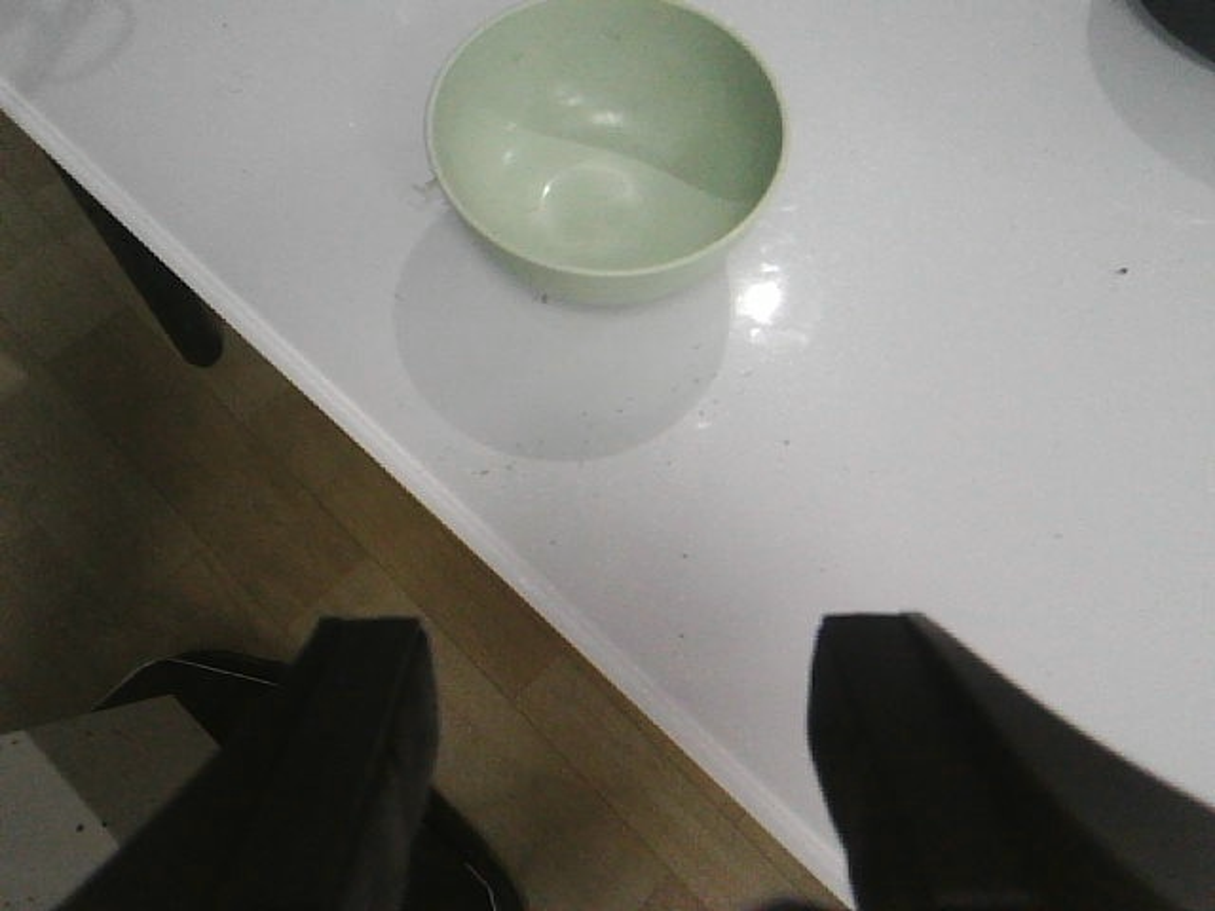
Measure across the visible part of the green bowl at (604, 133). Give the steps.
Physical span: about 12.8 cm
Opposite edges: (429, 151), (781, 151)
Span in the image = 781 - 429 = 352 px
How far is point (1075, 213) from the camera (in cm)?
41.0
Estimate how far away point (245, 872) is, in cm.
7.2
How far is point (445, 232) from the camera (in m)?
0.40
